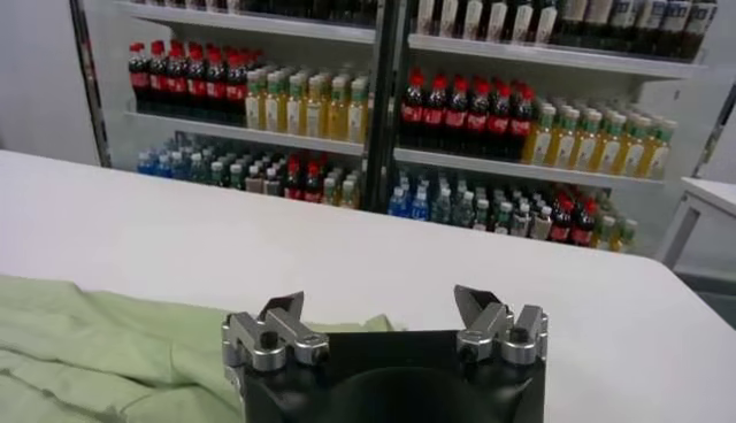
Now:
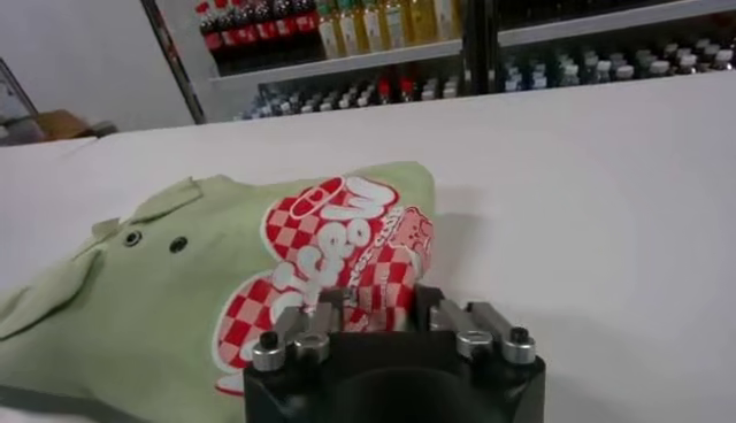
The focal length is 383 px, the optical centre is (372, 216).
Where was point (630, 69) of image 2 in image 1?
[487, 203]
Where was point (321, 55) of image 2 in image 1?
[242, 123]
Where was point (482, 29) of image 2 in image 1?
[380, 143]
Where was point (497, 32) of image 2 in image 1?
[393, 147]
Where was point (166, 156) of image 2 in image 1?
[52, 190]
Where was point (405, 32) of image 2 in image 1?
[320, 126]
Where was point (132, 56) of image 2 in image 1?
[42, 60]
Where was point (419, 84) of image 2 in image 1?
[325, 170]
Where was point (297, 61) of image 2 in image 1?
[218, 121]
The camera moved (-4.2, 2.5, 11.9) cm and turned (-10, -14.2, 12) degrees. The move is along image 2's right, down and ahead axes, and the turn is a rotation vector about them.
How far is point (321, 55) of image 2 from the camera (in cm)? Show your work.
Match in image 1: (242, 123)
Lens distortion: small
With the camera's turn undone = (242, 123) rotated by (10, 14.2, -12) degrees = (314, 76)
Shift in y = 76 - 55 = 21 px
Pixels from centre = 76 - 216 = -140 px
Depth = (focal length * move down - pixels from centre * move ahead) / shift = (383 * 2.5 - (-140) * 11.9) / 21 = (957.5 - (-1666)) / 21 = 2623.5 / 21 = 124.9 cm
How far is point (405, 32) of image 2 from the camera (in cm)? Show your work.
Match in image 1: (320, 126)
Lens distortion: small
With the camera's turn undone = (320, 126) rotated by (10, 14.2, -12) degrees = (389, 57)
Shift in y = 57 - 32 = 25 px
Pixels from centre = 57 - 216 = -159 px
Depth = (focal length * move down - pixels from centre * move ahead) / shift = (383 * 2.5 - (-159) * 11.9) / 25 = (957.5 - (-1892.1)) / 25 = 2849.6 / 25 = 114.0 cm
